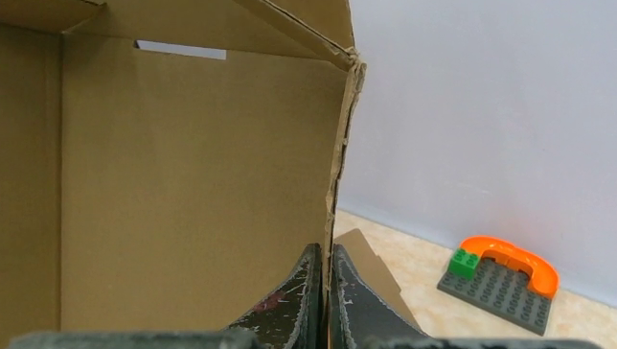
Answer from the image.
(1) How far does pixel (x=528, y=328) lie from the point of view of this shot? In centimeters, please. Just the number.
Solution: 44.1
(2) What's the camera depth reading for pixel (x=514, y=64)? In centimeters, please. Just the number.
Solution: 50.1
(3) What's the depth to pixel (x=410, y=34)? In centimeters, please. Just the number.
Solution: 55.4
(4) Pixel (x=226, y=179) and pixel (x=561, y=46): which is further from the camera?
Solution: pixel (x=561, y=46)
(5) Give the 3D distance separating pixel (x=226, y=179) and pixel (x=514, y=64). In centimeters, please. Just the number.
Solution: 44.8
